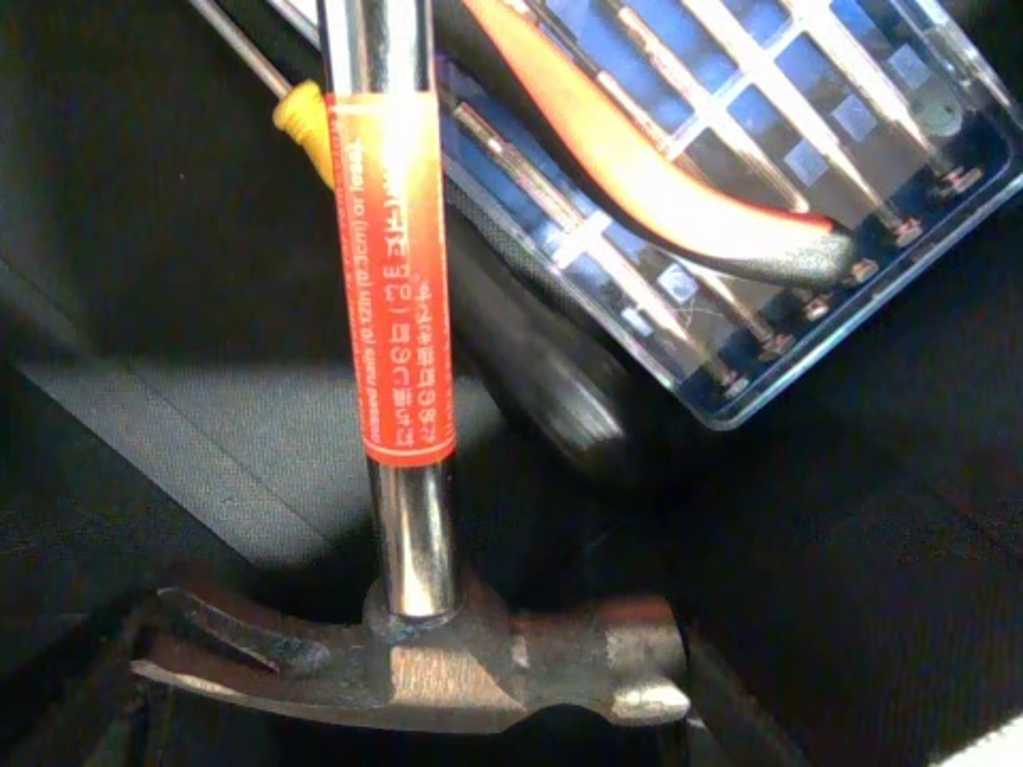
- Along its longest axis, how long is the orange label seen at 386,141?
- 35 mm.
